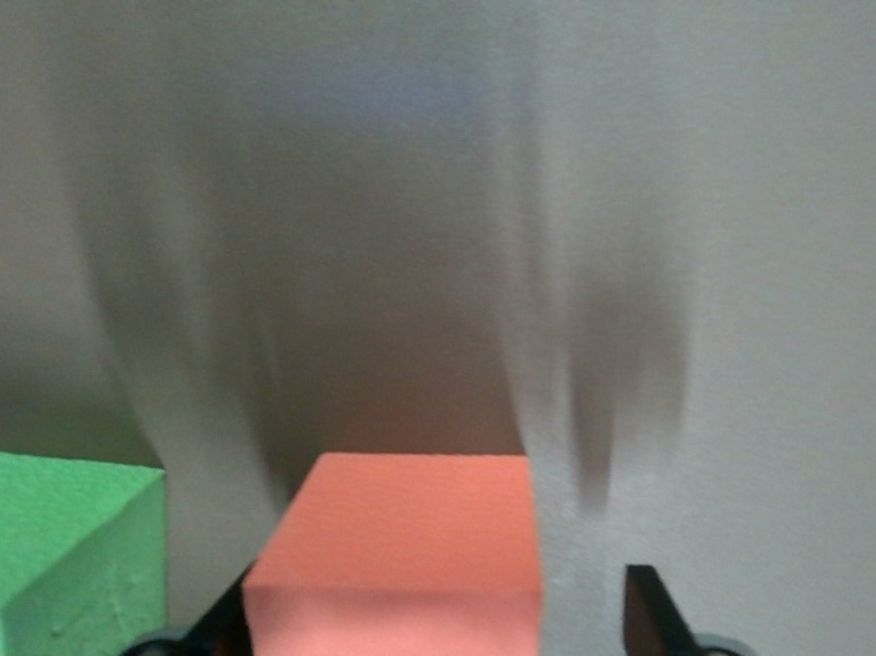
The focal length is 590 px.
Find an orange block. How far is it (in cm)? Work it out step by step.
Position in the image: (397, 595)
Edge pixels: (243, 592), (541, 592)
Span in the image = 541 − 243 = 298 px
Real span ≈ 5.7 cm
Distance from the camera = focal length × real span ÷ span in the image = 590 × 5.7 ÷ 298 = 11.3 cm
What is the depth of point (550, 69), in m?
0.141
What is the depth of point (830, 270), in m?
0.155
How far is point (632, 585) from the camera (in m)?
0.140
